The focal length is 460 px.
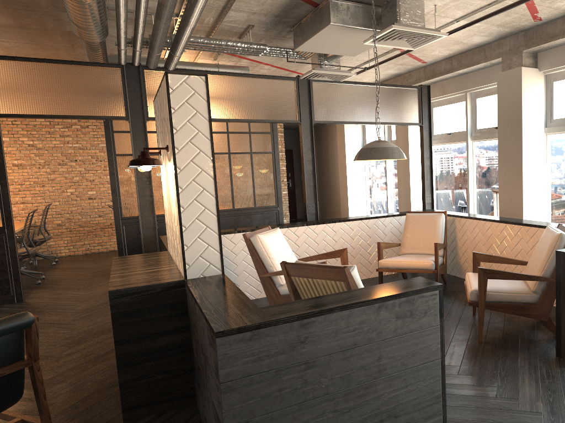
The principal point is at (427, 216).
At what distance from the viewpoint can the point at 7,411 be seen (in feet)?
8.83

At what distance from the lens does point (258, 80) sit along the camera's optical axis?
5.94 m

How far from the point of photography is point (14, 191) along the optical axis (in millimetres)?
8289

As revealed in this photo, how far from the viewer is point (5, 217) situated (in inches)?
215

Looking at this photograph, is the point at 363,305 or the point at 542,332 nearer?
the point at 363,305

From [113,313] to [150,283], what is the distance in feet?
0.81

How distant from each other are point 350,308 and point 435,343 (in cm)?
58

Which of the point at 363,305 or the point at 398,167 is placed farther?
the point at 398,167

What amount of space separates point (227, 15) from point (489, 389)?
4.41 metres

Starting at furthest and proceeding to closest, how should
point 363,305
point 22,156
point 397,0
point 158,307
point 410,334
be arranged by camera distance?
point 22,156, point 397,0, point 158,307, point 410,334, point 363,305

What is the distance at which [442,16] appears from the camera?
502cm

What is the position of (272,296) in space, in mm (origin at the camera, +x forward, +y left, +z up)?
(4388, 1482, -771)

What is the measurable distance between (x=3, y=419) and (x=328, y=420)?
2.04 m

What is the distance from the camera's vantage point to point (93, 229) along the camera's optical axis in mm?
8982

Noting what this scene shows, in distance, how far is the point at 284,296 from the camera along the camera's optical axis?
4365mm

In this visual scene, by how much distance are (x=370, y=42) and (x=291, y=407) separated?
11.7 feet

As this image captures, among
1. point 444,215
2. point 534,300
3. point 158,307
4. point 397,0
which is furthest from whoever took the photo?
point 444,215

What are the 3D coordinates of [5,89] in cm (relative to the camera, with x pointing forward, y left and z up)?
(462, 425, 128)

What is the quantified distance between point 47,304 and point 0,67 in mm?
2702

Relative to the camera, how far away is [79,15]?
11.8 ft

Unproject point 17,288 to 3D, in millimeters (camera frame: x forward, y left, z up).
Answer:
(5564, 4976, -877)

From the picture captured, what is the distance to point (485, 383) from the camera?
312cm

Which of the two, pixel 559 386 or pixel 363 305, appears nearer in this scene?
pixel 363 305
